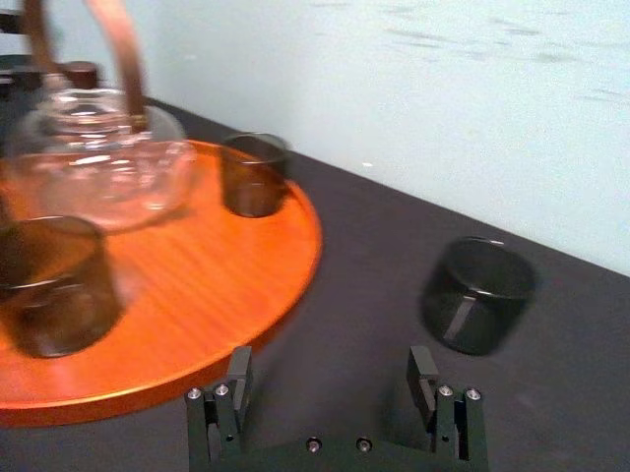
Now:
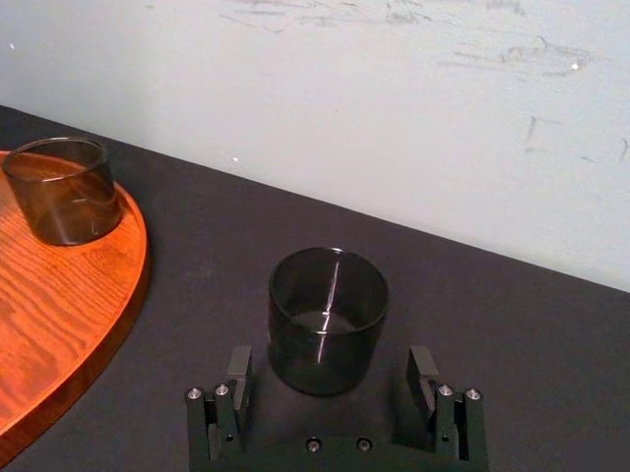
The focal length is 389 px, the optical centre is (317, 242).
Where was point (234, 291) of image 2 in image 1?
[383, 269]
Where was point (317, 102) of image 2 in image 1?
[455, 122]
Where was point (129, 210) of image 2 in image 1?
[292, 196]
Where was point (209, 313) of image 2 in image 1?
[366, 282]
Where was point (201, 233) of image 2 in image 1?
[347, 221]
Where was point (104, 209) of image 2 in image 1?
[276, 193]
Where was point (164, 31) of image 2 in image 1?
[329, 54]
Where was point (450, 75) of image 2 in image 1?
[587, 107]
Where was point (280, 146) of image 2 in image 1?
[412, 156]
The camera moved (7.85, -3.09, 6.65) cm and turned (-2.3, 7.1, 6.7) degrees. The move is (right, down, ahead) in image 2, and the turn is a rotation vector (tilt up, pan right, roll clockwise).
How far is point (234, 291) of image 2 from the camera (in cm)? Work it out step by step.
In image 1: (383, 269)
Lens distortion: small
With the camera's turn undone = (383, 269) rotated by (2.3, -7.1, -6.7) degrees = (336, 248)
Disparity in x = 336 - 234 = 102 px
Pixels from centre = 336 - 317 = 19 px
Depth = (focal length * move right - pixels from centre * move ahead) / disparity = (389 * 7.85 - 19 * 6.65) / 102 = (3053.65 - 126.35) / 102 = 2927.3 / 102 = 28.7 cm
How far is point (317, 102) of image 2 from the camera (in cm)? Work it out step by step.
In image 1: (455, 122)
Lens distortion: small
With the camera's turn undone = (455, 122) rotated by (2.3, -7.1, -6.7) degrees = (389, 97)
Disparity in x = 389 - 317 = 72 px
Pixels from centre = 389 - 317 = 72 px
Depth = (focal length * move right - pixels from centre * move ahead) / disparity = (389 * 7.85 - 72 * 6.65) / 72 = (3053.65 - 478.8) / 72 = 2574.85 / 72 = 35.8 cm
